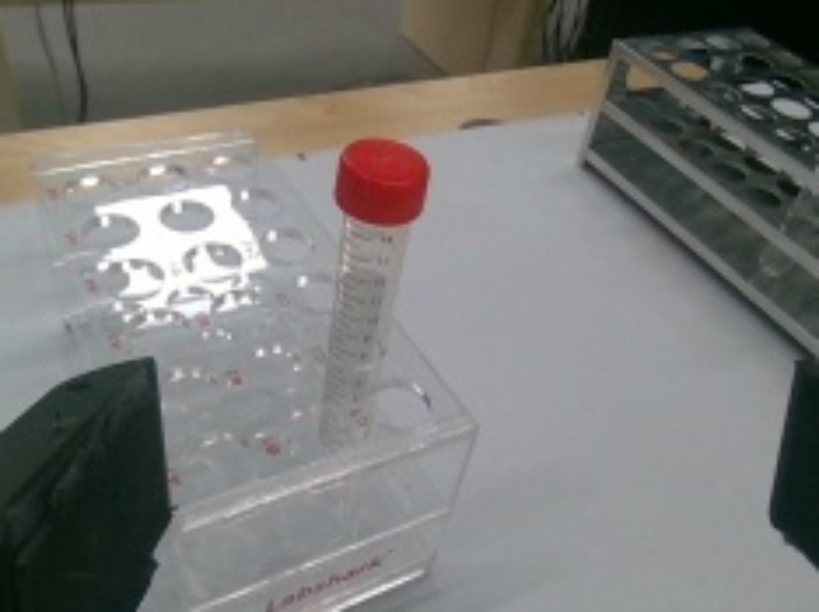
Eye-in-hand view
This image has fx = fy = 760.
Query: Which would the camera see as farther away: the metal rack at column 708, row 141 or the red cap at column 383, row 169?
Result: The metal rack lies farther out.
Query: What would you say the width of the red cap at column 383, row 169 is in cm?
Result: Approximately 2.0 cm.
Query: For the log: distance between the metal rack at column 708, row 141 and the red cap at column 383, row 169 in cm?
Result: Around 28.6 cm, point to point.
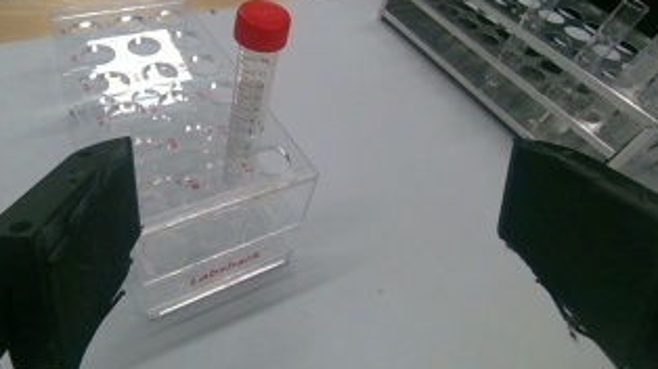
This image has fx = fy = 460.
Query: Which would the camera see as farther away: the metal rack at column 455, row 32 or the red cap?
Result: The metal rack lies farther out.
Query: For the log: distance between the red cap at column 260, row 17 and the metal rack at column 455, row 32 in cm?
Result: Around 25.6 cm, point to point.
